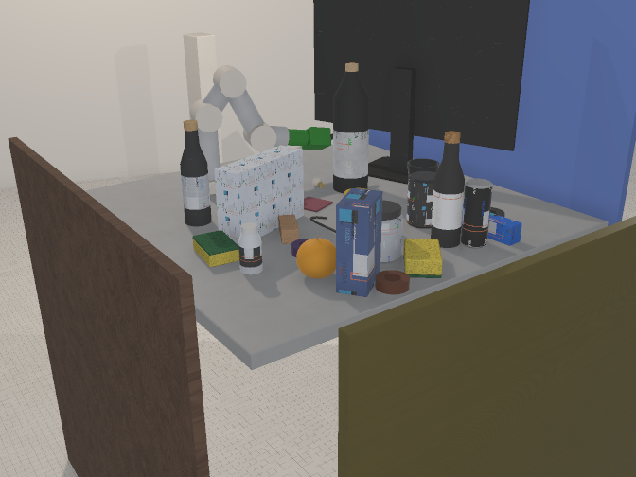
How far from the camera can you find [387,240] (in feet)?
4.342

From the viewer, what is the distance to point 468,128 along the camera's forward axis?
1.727 m

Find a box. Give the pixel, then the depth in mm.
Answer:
(259,190), 1438 mm

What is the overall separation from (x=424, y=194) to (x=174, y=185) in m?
0.684

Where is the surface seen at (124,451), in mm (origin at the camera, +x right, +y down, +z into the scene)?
(-398, 439, 1408)

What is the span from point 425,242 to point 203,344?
4.751ft

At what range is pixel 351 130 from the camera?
1.664 meters

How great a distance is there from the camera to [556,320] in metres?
1.053

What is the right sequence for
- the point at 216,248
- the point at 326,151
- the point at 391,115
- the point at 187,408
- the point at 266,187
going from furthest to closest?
the point at 326,151
the point at 391,115
the point at 266,187
the point at 216,248
the point at 187,408

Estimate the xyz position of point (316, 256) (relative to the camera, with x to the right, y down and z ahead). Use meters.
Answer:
(-0.003, 0.032, 1.247)

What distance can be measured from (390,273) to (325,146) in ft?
2.023

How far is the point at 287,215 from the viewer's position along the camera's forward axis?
4.948 ft

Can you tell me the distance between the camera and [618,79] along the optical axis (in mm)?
1462

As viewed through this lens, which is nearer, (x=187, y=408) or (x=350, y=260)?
(x=187, y=408)

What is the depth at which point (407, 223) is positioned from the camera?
5.048ft

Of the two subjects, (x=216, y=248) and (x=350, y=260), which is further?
(x=216, y=248)

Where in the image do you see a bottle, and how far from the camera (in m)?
(448, 195), 1.371 m

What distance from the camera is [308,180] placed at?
183.0cm

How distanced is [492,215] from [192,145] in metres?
0.654
